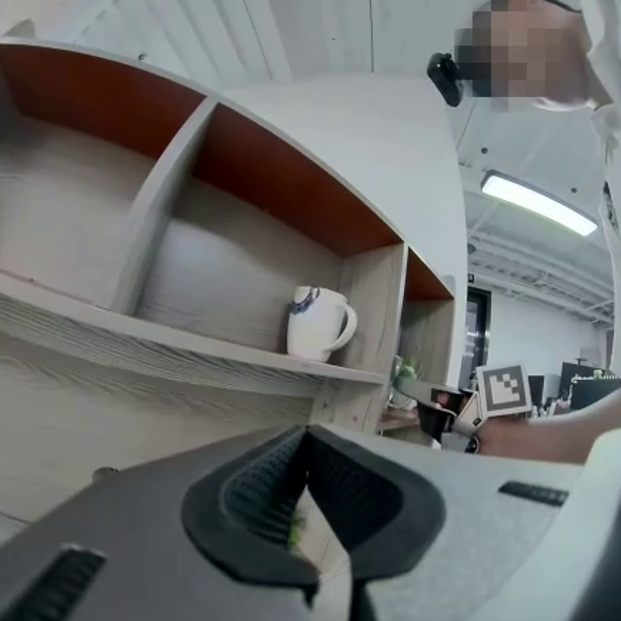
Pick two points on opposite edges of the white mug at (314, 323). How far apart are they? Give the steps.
Real size ≈ 8.8 cm
Edge pixels: (289, 317), (354, 333)
Size in the image = √((354 - 289)² + (333 - 317)²) = 67 px
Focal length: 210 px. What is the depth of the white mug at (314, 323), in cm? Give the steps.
Distance from the camera = focal length × real size / size in the image = 210 × 8.8 / 67 = 27.6 cm
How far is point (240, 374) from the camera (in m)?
0.273
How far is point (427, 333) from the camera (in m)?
0.479
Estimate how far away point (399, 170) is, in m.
0.703
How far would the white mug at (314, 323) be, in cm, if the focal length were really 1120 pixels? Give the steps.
Distance from the camera = focal length × real size / size in the image = 1120 × 8.8 / 67 = 147.1 cm
